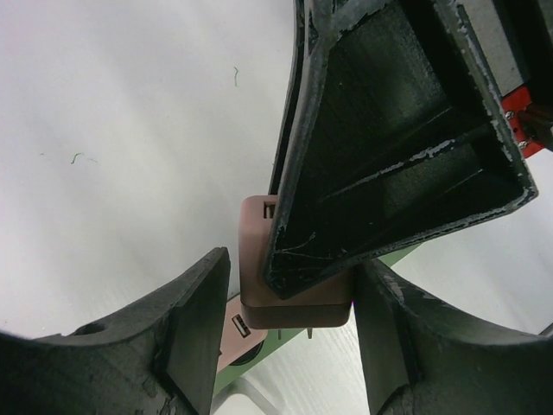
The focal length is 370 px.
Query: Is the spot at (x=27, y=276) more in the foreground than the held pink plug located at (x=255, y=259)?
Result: no
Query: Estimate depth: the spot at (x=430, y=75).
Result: ~87 millimetres
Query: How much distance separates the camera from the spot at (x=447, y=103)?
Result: ~90 millimetres
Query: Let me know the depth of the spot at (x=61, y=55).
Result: ~291 millimetres
